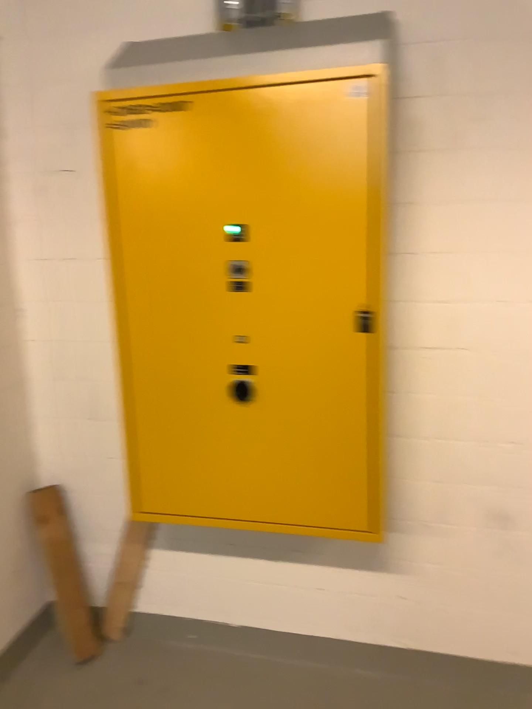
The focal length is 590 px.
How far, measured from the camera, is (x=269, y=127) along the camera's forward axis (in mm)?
1557

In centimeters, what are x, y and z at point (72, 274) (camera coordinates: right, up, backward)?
(-68, 26, -208)

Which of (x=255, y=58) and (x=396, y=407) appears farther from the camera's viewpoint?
(x=396, y=407)

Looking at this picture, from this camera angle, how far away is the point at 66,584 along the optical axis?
7.33 feet

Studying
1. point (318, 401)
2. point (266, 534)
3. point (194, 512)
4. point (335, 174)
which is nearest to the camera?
point (335, 174)

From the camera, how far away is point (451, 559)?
2.02 m

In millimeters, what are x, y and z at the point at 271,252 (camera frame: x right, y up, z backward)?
(18, 259, -1618)

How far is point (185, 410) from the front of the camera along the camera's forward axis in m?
1.77

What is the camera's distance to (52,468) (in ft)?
7.46

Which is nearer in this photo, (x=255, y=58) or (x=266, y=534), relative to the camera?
(x=255, y=58)

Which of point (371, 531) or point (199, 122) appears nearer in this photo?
point (199, 122)

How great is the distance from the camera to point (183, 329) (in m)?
1.72

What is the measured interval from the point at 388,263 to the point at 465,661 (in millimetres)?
1426

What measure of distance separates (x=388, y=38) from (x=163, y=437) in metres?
1.36

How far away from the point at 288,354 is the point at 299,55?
82cm

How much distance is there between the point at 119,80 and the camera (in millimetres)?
1663

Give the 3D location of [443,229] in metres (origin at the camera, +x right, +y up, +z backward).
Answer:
(0.55, 0.36, -1.81)

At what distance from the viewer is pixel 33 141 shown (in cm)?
203

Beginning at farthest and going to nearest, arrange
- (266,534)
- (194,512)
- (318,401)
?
(266,534) → (194,512) → (318,401)

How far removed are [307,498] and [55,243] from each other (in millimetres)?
1233

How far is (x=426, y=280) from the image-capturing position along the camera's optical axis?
1.85 m

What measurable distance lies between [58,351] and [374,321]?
1.15 m

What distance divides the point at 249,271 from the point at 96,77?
80 cm
